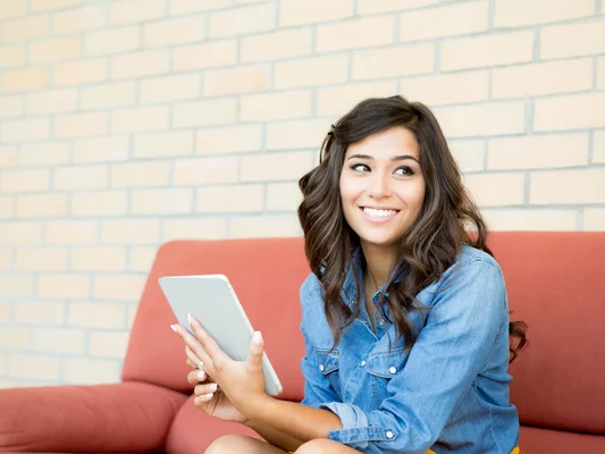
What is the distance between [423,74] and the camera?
88.5 inches

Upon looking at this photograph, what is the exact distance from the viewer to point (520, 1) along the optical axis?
6.91ft

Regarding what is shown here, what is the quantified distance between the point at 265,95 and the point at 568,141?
3.16ft

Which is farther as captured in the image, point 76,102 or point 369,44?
point 76,102

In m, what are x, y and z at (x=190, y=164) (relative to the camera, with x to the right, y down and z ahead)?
(-0.37, -0.21, 2.68)

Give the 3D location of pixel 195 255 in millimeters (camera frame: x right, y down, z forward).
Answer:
(-295, 80, 2238)

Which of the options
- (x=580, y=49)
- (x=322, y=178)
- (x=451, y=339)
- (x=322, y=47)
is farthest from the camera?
(x=322, y=47)

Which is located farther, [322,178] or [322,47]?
[322,47]

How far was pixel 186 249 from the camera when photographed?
2279 millimetres

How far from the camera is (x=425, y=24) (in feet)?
7.38

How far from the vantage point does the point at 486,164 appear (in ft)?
7.01

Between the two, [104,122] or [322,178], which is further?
[104,122]

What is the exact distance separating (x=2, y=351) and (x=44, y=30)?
1222 millimetres

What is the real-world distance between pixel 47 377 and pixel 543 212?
1881 millimetres

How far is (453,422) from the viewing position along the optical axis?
56.8 inches

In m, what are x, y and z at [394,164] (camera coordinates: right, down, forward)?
(0.17, -0.12, 1.52)

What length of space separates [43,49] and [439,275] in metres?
2.14

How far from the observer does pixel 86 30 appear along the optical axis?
2946 millimetres

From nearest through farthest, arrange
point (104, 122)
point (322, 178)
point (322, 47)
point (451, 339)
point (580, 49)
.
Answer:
1. point (451, 339)
2. point (322, 178)
3. point (580, 49)
4. point (322, 47)
5. point (104, 122)

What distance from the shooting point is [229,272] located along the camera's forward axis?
212cm

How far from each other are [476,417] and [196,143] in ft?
4.95

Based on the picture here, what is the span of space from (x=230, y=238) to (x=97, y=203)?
692mm

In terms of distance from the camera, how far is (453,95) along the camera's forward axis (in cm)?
220
